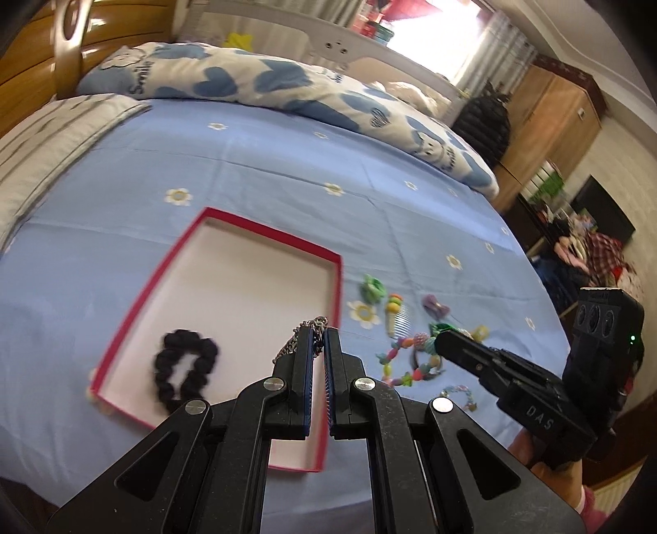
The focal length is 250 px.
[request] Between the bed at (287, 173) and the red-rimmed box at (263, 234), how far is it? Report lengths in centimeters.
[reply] 21.6
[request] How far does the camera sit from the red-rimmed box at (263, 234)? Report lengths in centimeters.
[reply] 35.8
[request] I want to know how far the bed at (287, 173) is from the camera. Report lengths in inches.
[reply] 20.0
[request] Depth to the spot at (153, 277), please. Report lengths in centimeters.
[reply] 23.1
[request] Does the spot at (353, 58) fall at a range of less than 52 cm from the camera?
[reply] No
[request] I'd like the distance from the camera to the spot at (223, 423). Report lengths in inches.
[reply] 2.6
